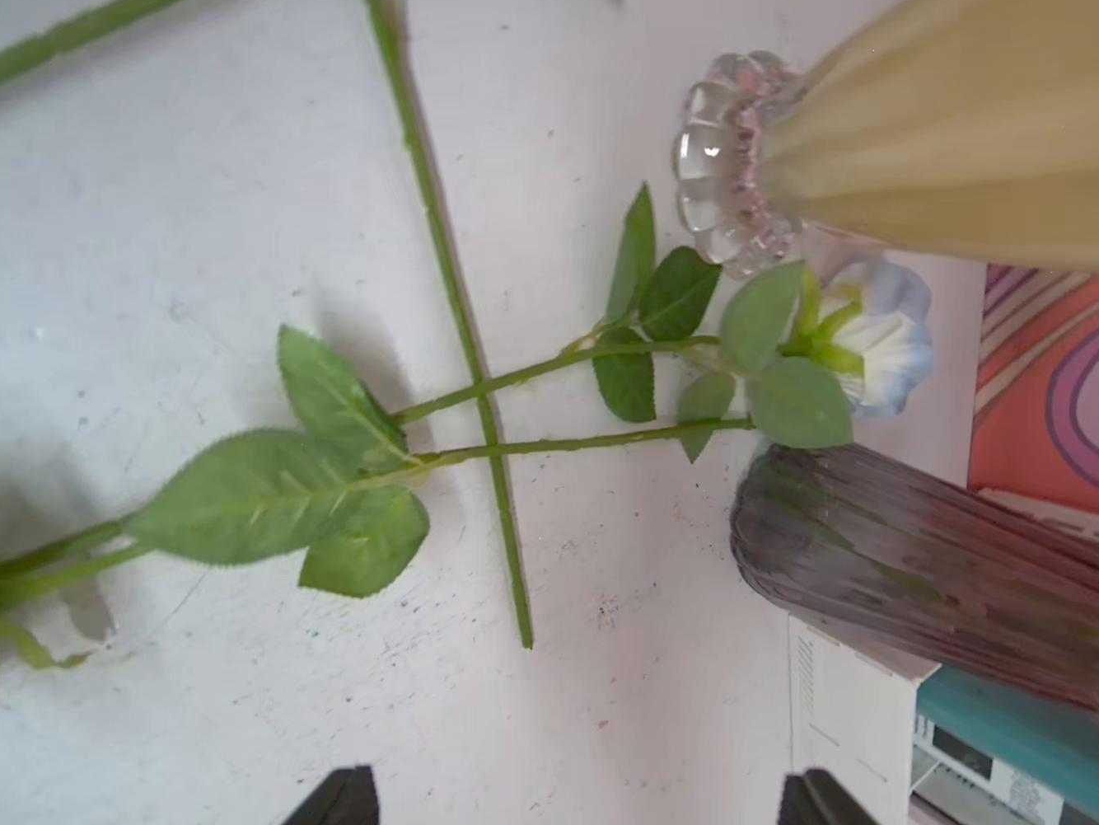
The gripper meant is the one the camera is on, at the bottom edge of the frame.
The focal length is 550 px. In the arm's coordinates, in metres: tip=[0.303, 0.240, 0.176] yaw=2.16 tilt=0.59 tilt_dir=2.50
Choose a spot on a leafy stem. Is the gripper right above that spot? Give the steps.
Leafy stem: at (564, 359)
Spot straight below the gripper: (402, 541)
Gap right in the picture ≈ 0.082 m
Gap up in the picture ≈ 0.058 m
Picture right, in the arm's axes = (cos(yaw), sin(yaw)) = (cos(2.16), sin(2.16)) = (-0.556, 0.831)
Picture up, in the arm's axes = (-sin(yaw), cos(yaw)) = (-0.831, -0.556)
Move = gap right × picture right + gap up × picture up = 0.082 × (-0.556, 0.831) + 0.058 × (-0.831, -0.556) = (-0.094, 0.036) m
New position = tip + move = (0.303, 0.240) + (-0.094, 0.036) = (0.209, 0.276) m
Distance to move = √((-0.094)² + 0.036²) = 0.101 m
Lined up (within 0.02 m)? 0.101 ≥ 0.02, so no
